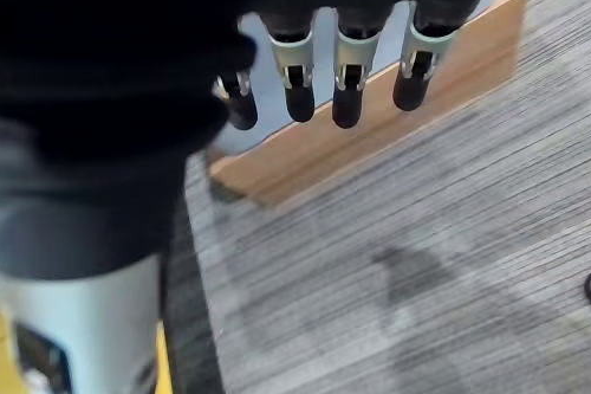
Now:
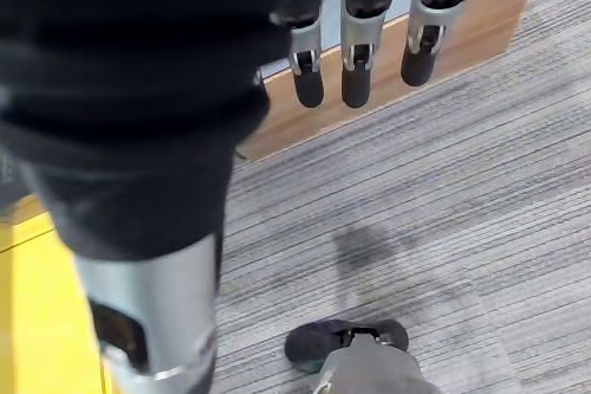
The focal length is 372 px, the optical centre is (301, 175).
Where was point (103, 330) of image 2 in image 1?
on the gripper
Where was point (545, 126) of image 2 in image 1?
[564, 148]
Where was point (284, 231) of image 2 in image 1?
[308, 276]
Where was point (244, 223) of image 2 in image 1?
[268, 269]
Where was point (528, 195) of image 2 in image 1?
[555, 222]
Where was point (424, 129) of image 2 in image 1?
[438, 163]
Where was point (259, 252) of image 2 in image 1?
[285, 299]
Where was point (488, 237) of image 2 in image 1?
[517, 269]
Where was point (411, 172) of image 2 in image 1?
[429, 207]
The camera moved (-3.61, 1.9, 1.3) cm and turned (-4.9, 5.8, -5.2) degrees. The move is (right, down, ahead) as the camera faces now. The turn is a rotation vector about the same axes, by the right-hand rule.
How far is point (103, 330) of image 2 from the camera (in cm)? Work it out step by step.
In image 1: it moves with the camera, so can't triangulate
Depth by eye ≈ 6.8 cm
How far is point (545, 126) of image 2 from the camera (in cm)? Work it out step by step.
In image 1: (564, 148)
Lens distortion: small
With the camera's turn undone = (564, 148) rotated by (4.9, -5.8, 5.2) degrees = (515, 140)
Parallax in x = 515 − 545 = -30 px
Pixels from centre = 515 − 301 = 214 px
Depth = (focal length × move right − pixels from centre × move ahead) / parallax = (372 × (-3.61) − 214 × 1.3) / (-30) = (-1342.92 − 278.2) / (-30) = -1621.12 / (-30) = 54.0 cm
